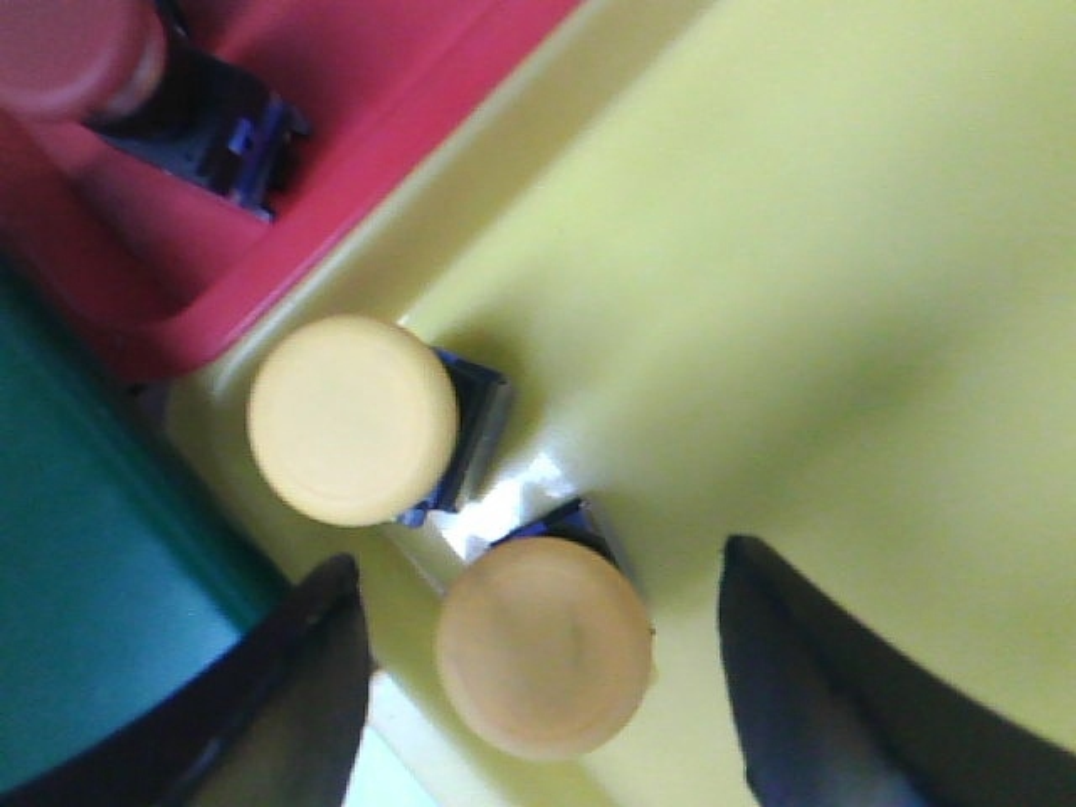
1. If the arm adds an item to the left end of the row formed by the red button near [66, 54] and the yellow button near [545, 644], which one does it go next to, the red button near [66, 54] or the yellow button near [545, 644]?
The red button.
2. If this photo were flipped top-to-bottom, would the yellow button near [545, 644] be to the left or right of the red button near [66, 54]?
Right.
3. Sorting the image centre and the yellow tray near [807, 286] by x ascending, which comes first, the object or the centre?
The centre.
